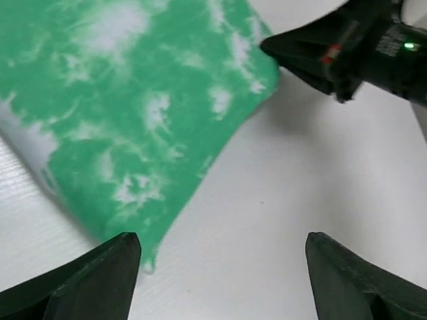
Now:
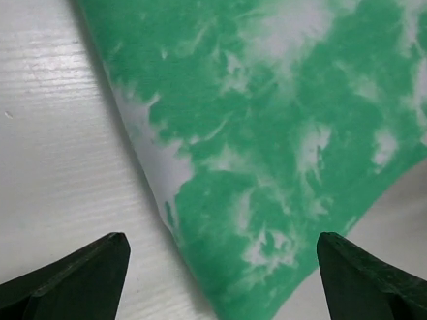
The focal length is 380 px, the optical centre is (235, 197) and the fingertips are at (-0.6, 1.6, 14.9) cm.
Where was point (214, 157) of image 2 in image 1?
[74, 130]
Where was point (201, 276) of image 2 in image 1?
[86, 222]
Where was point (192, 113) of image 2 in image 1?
[46, 101]
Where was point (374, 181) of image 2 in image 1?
[219, 125]
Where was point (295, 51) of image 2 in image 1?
[123, 44]
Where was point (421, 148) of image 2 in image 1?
[252, 95]
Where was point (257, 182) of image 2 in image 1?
[113, 142]
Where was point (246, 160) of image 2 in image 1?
[102, 129]
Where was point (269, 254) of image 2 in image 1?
[136, 193]
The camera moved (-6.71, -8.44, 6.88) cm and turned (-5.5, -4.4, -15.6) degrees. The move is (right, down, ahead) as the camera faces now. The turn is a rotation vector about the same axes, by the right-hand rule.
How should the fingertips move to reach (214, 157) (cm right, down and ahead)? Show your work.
Match in image 1: (74, 130)
Lens distortion: small
Corrected for the turn = (74, 130) rotated by (5.5, 4.4, 15.6) degrees = (132, 57)
Parallax in y = 57 − 157 = -100 px
Pixels from centre = 57 − 197 = -140 px
Depth = (focal length × move down − pixels from centre × move ahead) ÷ parallax = (380 × (-8.44) − (-140) × 6.88) ÷ (-100) = (-3207.2 − (-963.2)) ÷ (-100) = -2244 ÷ (-100) = 22.4 cm
Right of the camera = (x − centre x) × depth ÷ focal length = (214 − 235) × 22.4 ÷ 380 = -1.2 cm
Down from the camera = (y − centre y) × depth ÷ focal length = (157 − 197) × 22.4 ÷ 380 = -2.4 cm
From the fingertips = (right, down, depth) − fingertips = (-1.2, -2.4, 22.4) − (-0.6, 1.6, 14.9) = (-0.6, -4.0, 7.5) cm
Between the fingers? no
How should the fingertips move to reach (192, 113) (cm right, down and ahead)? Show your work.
Match in image 1: (46, 101)
Lens distortion: small
Corrected for the turn = (46, 101) rotated by (5.5, 4.4, 15.6) degrees = (112, 21)
Parallax in y = 21 − 113 = -92 px
Pixels from centre = 21 − 197 = -176 px
Depth = (focal length × move down − pixels from centre × move ahead) ÷ parallax = (380 × (-8.44) − (-176) × 6.88) ÷ (-92) = (-3207.2 − (-1210.88)) ÷ (-92) = -1996.32 ÷ (-92) = 21.7 cm
Right of the camera = (x − centre x) × depth ÷ focal length = (192 − 235) × 21.7 ÷ 380 = -2.5 cm
Down from the camera = (y − centre y) × depth ÷ focal length = (113 − 197) × 21.7 ÷ 380 = -4.8 cm
From the fingertips = (right, down, depth) − fingertips = (-2.5, -4.8, 21.7) − (-0.6, 1.6, 14.9) = (-1.9, -6.4, 6.8) cm
Between the fingers? no
